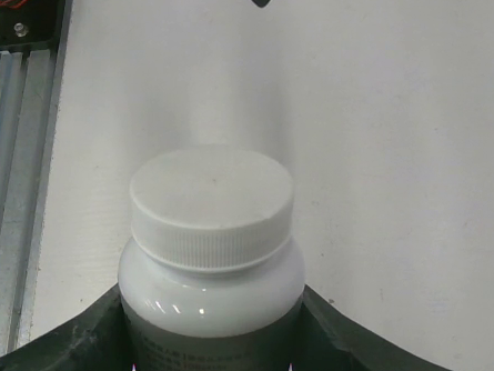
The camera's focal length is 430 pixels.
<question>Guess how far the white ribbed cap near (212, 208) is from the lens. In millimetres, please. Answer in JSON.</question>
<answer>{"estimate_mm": 94}</answer>
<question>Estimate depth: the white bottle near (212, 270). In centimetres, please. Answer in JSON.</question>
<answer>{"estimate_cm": 9.4}</answer>
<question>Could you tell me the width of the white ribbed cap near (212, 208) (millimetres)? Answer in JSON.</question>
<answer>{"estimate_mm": 35}</answer>
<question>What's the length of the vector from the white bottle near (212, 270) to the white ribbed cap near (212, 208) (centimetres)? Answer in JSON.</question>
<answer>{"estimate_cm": 1.3}</answer>
